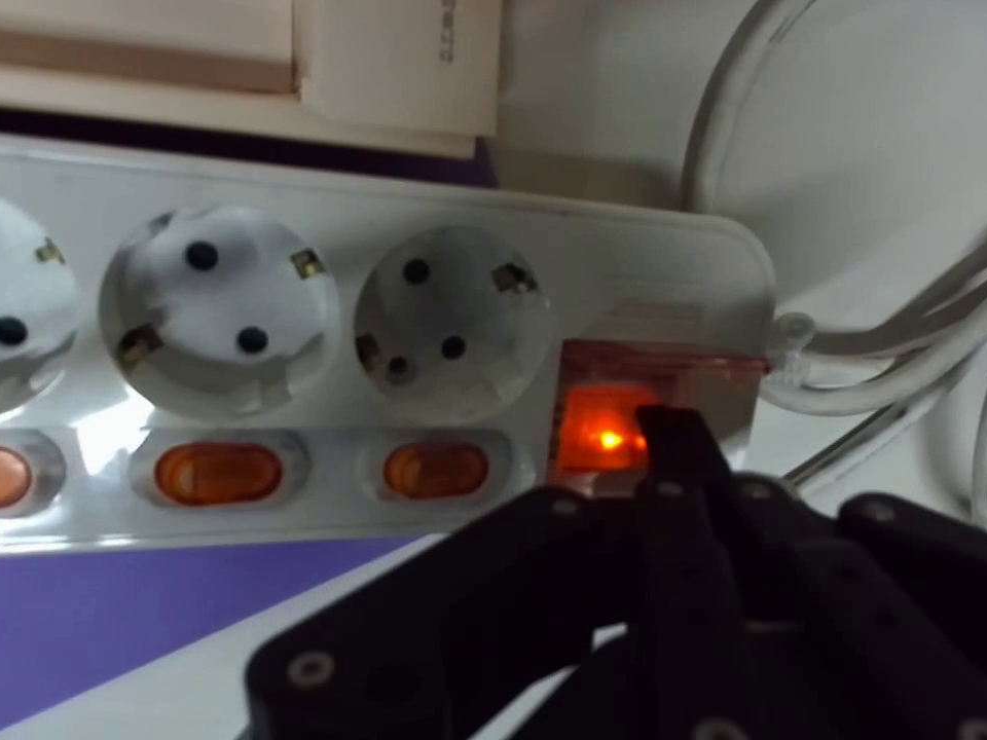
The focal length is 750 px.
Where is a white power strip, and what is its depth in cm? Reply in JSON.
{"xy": [76, 389], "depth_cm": 13.1}
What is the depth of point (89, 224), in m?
0.124
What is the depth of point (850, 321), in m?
0.234
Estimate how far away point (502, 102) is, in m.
0.182
